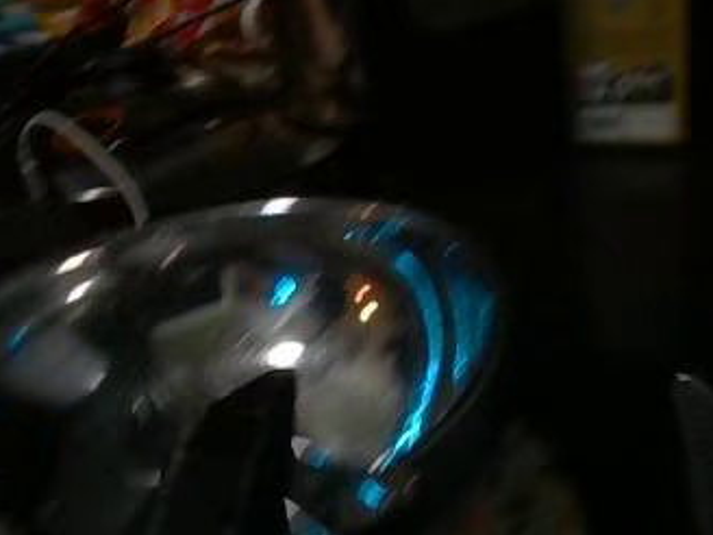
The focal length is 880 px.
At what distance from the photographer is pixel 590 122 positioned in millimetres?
486

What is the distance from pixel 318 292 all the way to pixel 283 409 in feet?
0.524

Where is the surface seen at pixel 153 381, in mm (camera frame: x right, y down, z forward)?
(-58, 32, 258)

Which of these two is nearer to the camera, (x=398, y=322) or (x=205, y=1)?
(x=398, y=322)

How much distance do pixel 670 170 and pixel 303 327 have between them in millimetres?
272

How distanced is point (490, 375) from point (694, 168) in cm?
30.0

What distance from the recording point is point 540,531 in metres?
0.241

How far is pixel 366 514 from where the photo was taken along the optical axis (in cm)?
16.3

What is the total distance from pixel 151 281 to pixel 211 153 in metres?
0.236

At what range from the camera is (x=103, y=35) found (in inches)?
31.78

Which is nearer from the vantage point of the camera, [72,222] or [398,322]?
[398,322]

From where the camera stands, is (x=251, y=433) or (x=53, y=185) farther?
(x=53, y=185)

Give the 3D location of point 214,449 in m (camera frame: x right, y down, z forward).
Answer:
(-0.014, 0.018, 0.090)

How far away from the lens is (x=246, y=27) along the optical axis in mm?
706

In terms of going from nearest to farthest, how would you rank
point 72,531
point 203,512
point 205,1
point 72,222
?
1. point 203,512
2. point 72,531
3. point 72,222
4. point 205,1

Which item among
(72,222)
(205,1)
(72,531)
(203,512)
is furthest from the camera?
(205,1)

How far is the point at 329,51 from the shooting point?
45.6 cm

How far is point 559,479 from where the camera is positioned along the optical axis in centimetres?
25.9

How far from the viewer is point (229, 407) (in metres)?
0.098

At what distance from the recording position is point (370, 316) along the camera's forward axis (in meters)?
0.246

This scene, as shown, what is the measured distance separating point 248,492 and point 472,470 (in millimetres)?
111

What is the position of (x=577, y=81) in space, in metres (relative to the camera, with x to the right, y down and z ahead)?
(0.121, -0.102, 0.478)
